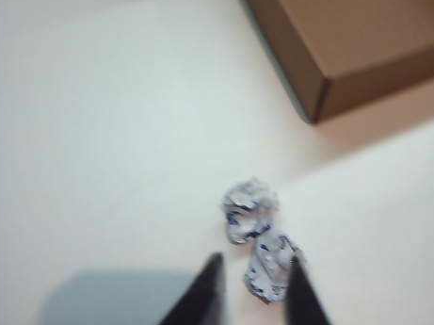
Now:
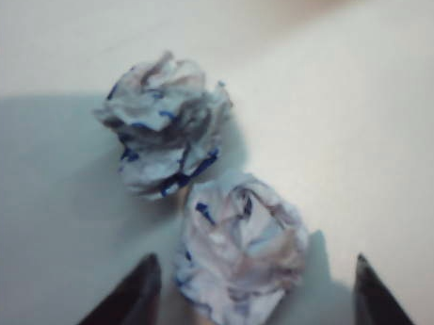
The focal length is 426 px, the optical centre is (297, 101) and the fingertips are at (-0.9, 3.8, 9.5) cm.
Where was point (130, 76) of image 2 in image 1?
[236, 186]
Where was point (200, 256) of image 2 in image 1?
[259, 270]
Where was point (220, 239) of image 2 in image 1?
[270, 259]
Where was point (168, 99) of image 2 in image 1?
[255, 196]
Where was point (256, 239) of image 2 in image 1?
[286, 260]
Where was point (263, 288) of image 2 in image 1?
[285, 285]
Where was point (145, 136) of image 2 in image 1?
[243, 211]
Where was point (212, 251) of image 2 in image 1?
[265, 267]
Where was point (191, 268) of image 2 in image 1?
[254, 275]
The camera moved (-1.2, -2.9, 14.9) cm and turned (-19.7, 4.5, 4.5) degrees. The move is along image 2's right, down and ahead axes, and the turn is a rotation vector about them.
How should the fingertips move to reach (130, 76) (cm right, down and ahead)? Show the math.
Same point in image 1: (236, 186)
Lens distortion: small
With the camera's turn undone = (236, 186) rotated by (19.7, -4.5, -4.5) degrees = (203, 44)
Parallax in x = 203 - 130 = 73 px
Pixels from centre = 203 - 297 = -94 px
Depth = (focal length * move right - pixels from centre * move ahead) / parallax = (426 * (-1.2) - (-94) * 14.9) / 73 = (-511.2 - (-1400.6)) / 73 = 889.4 / 73 = 12.2 cm
Right of the camera = (x - centre x) * depth / focal length = (130 - 297) * 12.2 / 426 = -4.8 cm
Down from the camera = (y - centre y) * depth / focal length = (76 - 101) * 12.2 / 426 = -0.7 cm
Offset = (right, down, depth) - fingertips = (-4.8, -0.7, 12.2) - (-0.9, 3.8, 9.5) = (-3.9, -4.5, 2.7) cm
Between the fingers? no
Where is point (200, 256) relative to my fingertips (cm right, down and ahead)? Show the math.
Same point in image 1: (259, 270)
Lens distortion: small
With the camera's turn undone = (259, 270) rotated by (19.7, -4.5, -4.5) degrees = (236, 120)
Parallax in y = 120 - 256 = -136 px
Pixels from centre = 120 - 101 = 19 px
Depth = (focal length * move down - pixels from centre * move ahead) / parallax = (426 * (-2.9) - 19 * 14.9) / (-136) = (-1235.4 - 283.1) / (-136) = -1518.5 / (-136) = 11.2 cm
Right of the camera = (x - centre x) * depth / focal length = (200 - 297) * 11.2 / 426 = -2.6 cm
Down from the camera = (y - centre y) * depth / focal length = (256 - 101) * 11.2 / 426 = 4.1 cm
Offset = (right, down, depth) - fingertips = (-2.6, 4.1, 11.2) - (-0.9, 3.8, 9.5) = (-1.7, 0.3, 1.7) cm
Between the fingers? maybe
